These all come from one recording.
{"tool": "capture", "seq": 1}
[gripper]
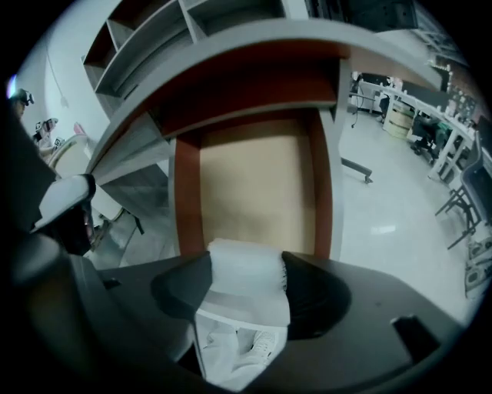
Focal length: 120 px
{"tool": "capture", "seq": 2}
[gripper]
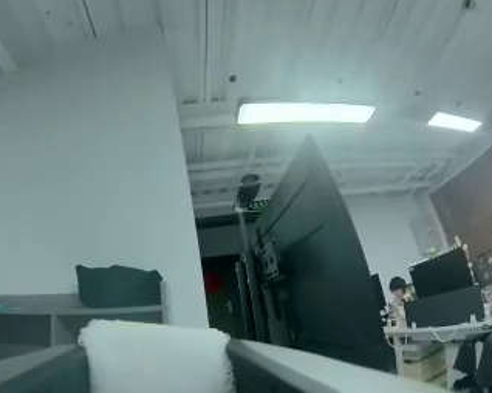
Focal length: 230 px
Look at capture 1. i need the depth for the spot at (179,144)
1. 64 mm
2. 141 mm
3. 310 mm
2
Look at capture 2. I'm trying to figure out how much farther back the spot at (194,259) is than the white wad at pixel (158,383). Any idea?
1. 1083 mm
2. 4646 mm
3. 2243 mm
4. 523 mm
4
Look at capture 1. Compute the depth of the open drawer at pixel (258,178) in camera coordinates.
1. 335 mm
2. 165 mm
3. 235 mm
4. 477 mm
2
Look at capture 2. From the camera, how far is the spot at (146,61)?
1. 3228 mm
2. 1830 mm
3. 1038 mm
3
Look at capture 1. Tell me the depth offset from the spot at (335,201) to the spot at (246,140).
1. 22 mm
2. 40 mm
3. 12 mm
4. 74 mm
4
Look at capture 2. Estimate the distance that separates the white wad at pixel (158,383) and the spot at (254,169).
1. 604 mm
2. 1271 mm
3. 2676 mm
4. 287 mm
3
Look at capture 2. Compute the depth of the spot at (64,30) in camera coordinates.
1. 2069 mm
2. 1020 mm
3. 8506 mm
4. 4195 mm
2
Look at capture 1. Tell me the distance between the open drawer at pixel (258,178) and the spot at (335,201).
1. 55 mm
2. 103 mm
2
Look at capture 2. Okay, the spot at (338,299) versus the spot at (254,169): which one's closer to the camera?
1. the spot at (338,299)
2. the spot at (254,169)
1
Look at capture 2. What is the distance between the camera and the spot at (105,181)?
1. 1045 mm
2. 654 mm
2
